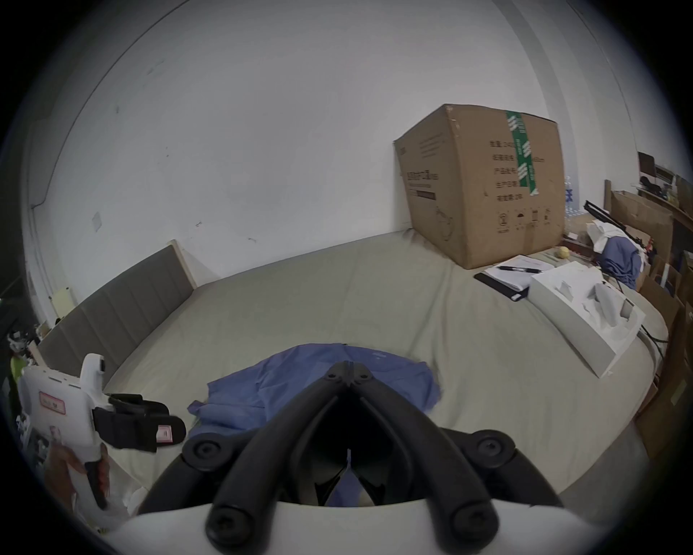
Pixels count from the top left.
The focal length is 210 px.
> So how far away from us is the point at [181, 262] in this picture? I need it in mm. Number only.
1120
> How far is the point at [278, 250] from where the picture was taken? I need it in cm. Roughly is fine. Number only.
117
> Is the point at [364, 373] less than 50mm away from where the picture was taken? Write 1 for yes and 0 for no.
0
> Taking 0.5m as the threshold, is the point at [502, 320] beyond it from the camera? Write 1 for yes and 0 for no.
0
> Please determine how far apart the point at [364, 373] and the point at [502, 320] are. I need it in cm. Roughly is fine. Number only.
42
